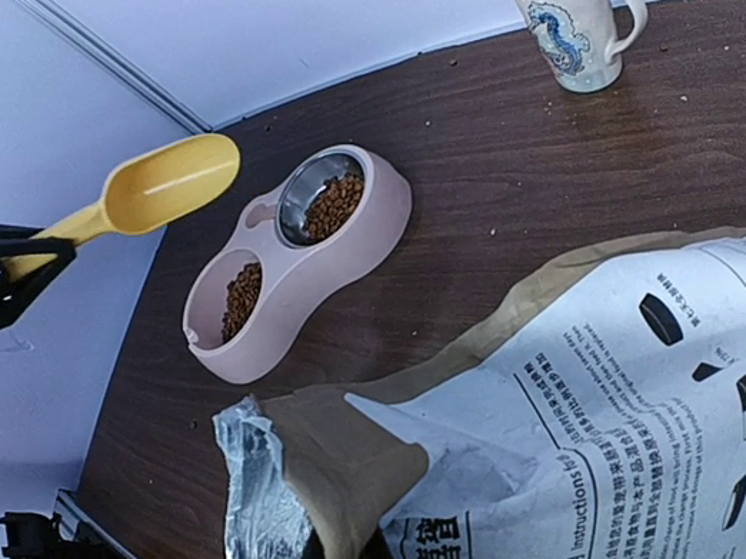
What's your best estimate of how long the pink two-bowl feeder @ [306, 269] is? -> 28.7 cm.
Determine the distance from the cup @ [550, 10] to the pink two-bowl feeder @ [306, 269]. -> 32.9 cm.
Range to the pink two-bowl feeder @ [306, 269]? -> 47.3 cm.
